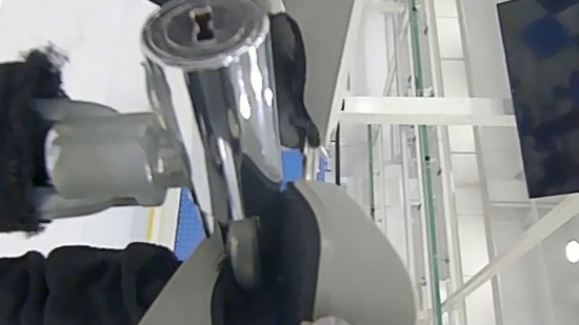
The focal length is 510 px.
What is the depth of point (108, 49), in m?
2.28
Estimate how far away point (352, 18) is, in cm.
13.1
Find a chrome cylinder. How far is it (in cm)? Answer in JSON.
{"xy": [205, 46], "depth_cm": 8.0}
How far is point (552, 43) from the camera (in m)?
3.07
